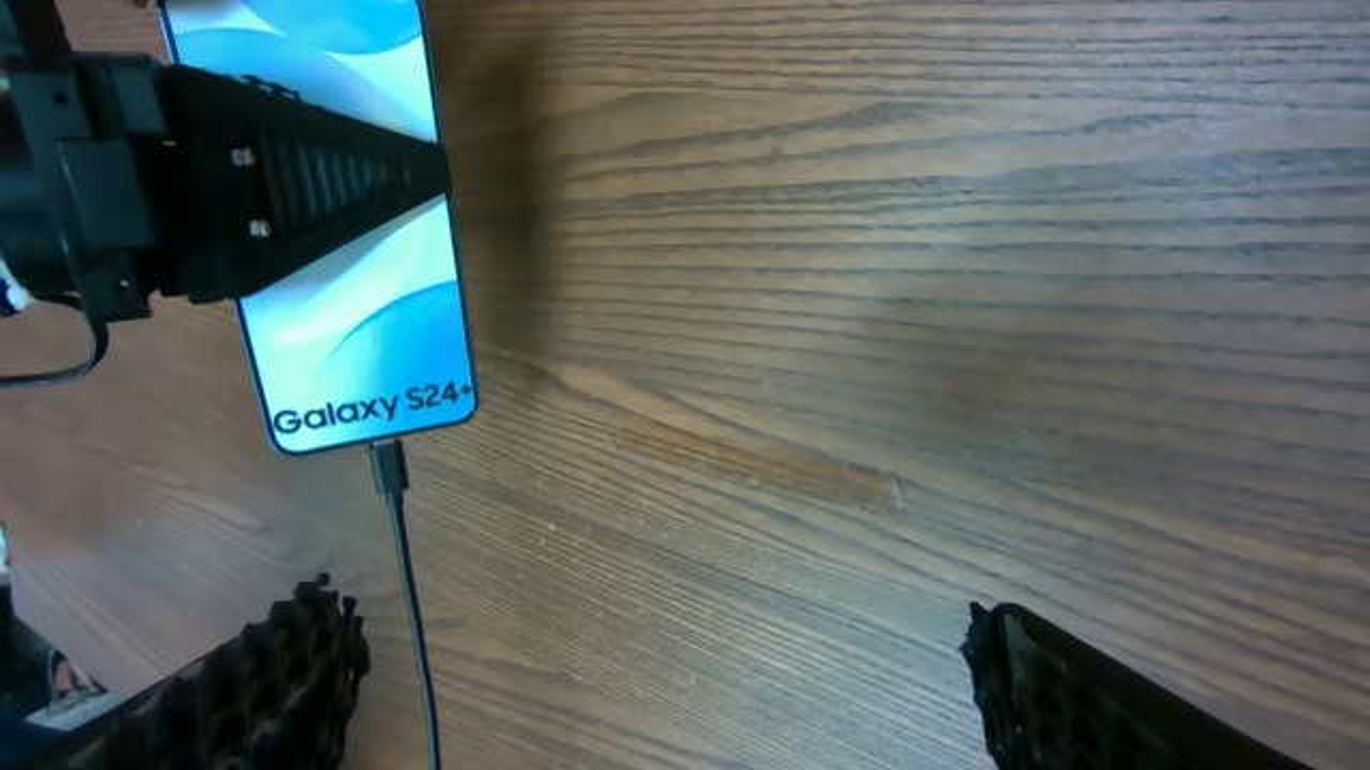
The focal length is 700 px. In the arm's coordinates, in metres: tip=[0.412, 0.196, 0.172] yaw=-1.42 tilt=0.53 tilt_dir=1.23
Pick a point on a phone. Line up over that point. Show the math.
Phone: pixel (354, 330)
Where the gripper would land: (908, 396)
Gap right in the image ≈ -0.181 m
Gap up in the image ≈ 0.022 m
Image right, in the arm's axes = (cos(yaw), sin(yaw)) = (cos(-1.42), sin(-1.42)) = (0.150, -0.989)
Image up, in the arm's axes = (-sin(yaw), cos(yaw)) = (0.989, 0.150)
Move = gap right × image right + gap up × image up = -0.181 × (0.150, -0.989) + 0.022 × (0.989, 0.150) = (-0.005, 0.182) m
Goal = tip + move = (0.412, 0.196) + (-0.005, 0.182) = (0.407, 0.378) m
Length of the move = √((-0.005)² + 0.182²) = 0.182 m
Lined up to begin with (within 0.02 m)? 0.182 ≥ 0.02, so no
